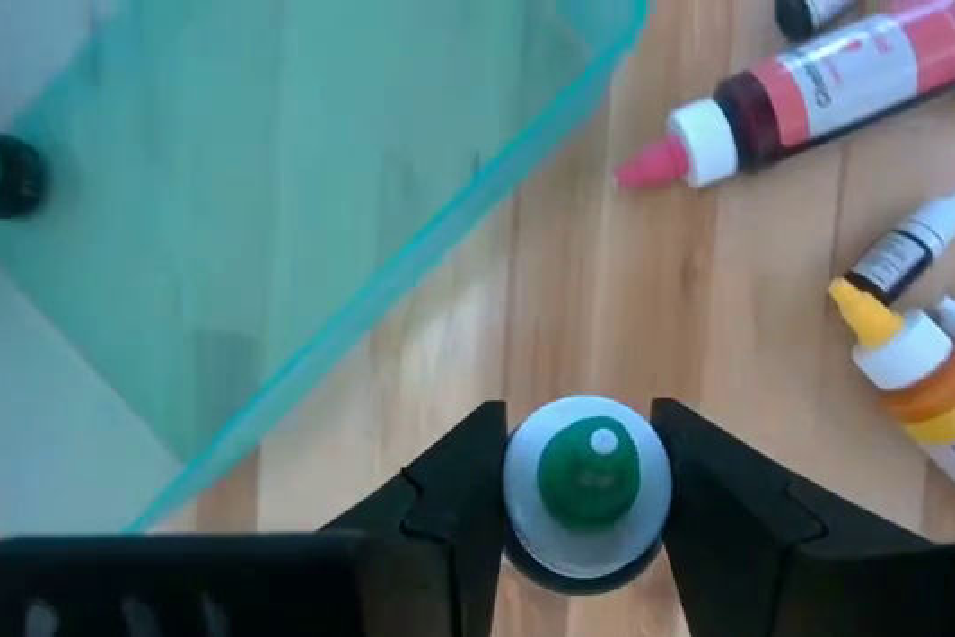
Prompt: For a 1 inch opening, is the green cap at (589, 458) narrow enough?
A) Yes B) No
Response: A)

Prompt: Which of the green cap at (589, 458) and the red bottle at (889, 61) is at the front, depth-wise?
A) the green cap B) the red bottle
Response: A)

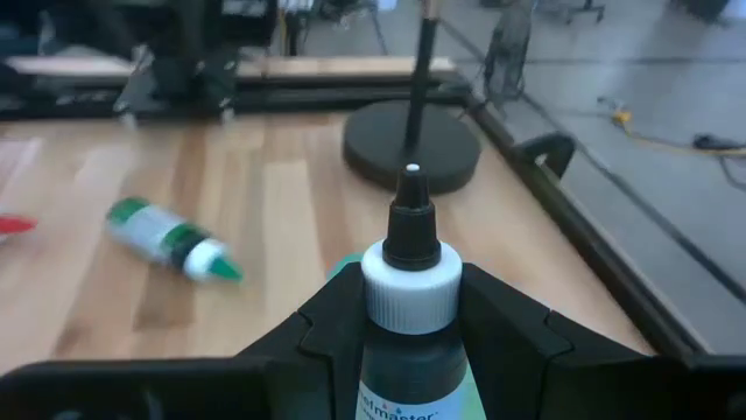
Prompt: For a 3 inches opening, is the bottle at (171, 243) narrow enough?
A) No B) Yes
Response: B)

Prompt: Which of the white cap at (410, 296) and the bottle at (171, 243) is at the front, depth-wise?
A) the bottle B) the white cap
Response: B)

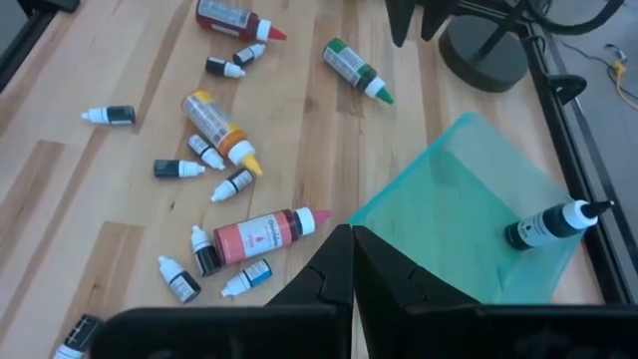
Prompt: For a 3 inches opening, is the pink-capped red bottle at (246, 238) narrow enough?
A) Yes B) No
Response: A)

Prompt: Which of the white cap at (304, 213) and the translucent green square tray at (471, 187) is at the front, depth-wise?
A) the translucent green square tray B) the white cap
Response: B)

